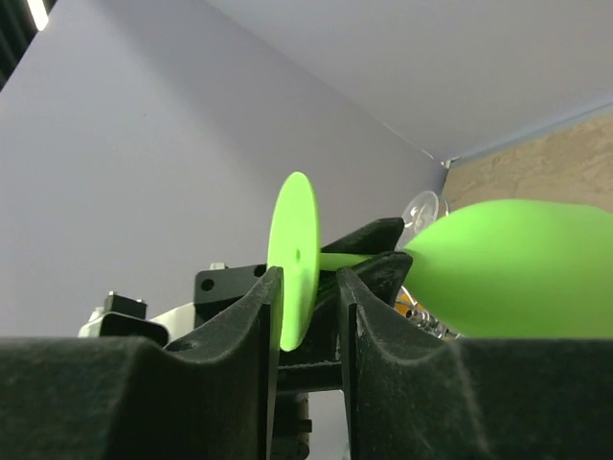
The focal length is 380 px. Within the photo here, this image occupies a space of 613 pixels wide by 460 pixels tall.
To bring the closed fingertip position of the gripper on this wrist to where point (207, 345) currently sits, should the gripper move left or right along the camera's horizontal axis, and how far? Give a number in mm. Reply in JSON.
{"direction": "left", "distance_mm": 20}

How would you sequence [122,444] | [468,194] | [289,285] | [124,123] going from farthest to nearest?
1. [468,194]
2. [124,123]
3. [289,285]
4. [122,444]

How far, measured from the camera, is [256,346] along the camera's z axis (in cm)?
8.3

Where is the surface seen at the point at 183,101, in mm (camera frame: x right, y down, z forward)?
(-267, -276, 771)

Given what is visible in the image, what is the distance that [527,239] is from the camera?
0.555 ft

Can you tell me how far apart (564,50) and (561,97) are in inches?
4.28

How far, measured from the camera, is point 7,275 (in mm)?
636

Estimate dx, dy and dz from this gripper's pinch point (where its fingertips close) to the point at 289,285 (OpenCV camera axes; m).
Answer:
(-0.009, 0.005, 0.009)

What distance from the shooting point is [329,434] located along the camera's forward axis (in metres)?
0.833

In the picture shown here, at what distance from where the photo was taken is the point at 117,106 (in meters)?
0.721

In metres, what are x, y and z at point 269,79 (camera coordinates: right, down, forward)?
(-0.098, -0.354, 0.850)

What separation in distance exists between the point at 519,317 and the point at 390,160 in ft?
2.746

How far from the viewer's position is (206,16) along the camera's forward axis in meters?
0.801

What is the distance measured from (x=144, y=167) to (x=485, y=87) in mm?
695

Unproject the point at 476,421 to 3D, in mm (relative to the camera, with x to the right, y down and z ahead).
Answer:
(14, 16, 33)

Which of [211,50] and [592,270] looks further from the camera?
[211,50]

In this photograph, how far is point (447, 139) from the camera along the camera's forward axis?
938 millimetres

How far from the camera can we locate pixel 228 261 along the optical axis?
786 millimetres

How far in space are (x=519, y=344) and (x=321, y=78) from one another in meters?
0.948

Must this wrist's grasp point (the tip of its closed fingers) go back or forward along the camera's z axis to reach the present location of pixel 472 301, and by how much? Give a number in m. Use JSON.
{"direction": "forward", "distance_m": 0.022}

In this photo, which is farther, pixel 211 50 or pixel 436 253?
pixel 211 50

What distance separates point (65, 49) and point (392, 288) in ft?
2.661

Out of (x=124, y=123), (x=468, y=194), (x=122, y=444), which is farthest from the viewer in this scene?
(x=468, y=194)

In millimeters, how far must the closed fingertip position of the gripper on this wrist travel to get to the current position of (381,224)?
41

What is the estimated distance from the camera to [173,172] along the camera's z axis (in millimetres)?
753

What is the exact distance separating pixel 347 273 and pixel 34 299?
72.2 cm

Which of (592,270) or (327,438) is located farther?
(327,438)
